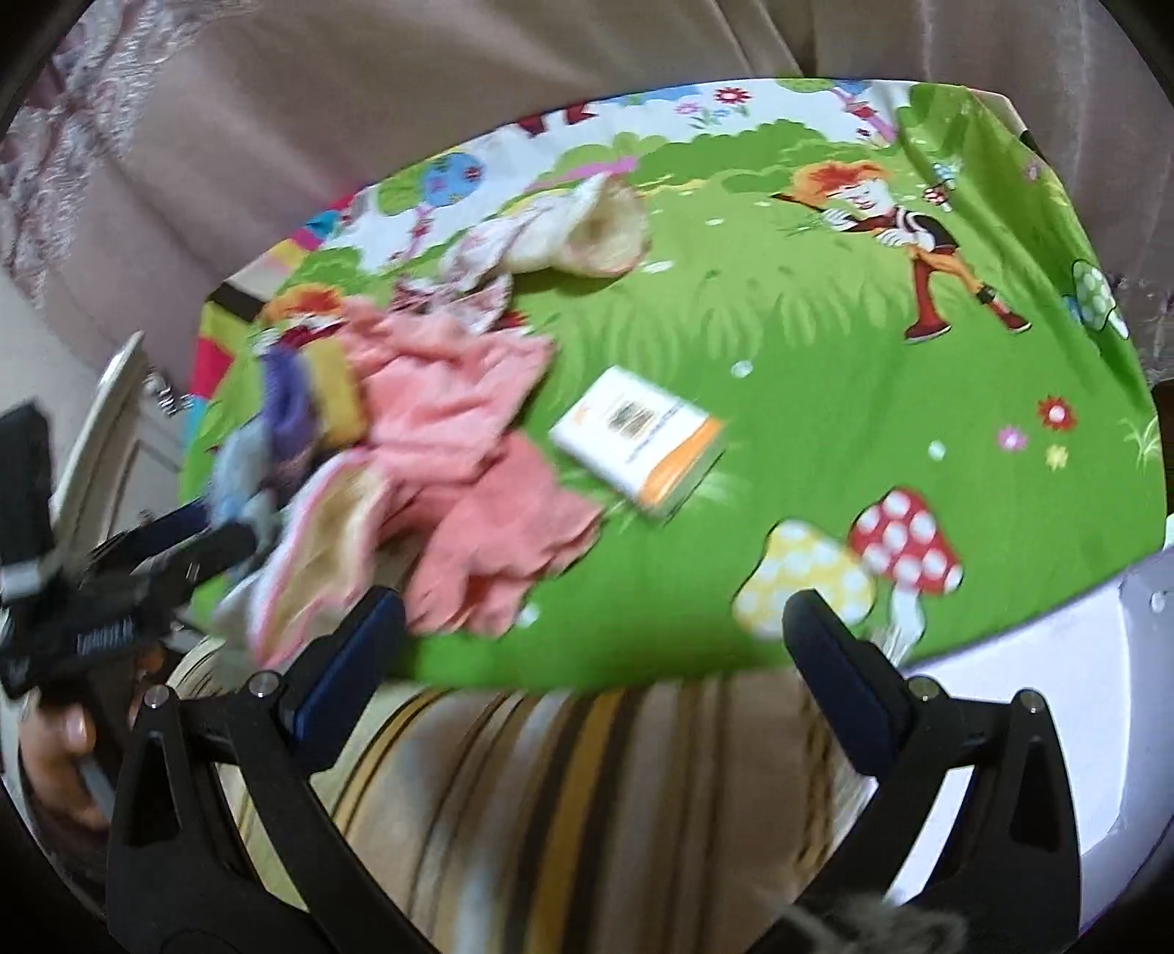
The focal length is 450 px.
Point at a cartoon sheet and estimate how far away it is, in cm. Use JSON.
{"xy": [843, 366], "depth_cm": 22.9}
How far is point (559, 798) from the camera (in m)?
0.117
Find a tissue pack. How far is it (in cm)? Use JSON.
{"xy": [638, 448], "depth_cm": 21.3}
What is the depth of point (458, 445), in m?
0.244
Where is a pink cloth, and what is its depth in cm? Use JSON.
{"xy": [469, 439], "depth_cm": 24.5}
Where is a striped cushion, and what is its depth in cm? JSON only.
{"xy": [587, 792], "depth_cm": 11.8}
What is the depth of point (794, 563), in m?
0.188
